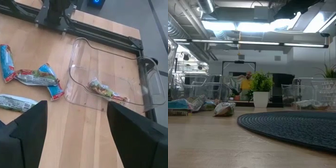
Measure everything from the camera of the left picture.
the loose bars at (x=33, y=76) side relative to gripper (left/right)	left
the loose bars at (x=33, y=76) distance along gripper axis	32.0 cm
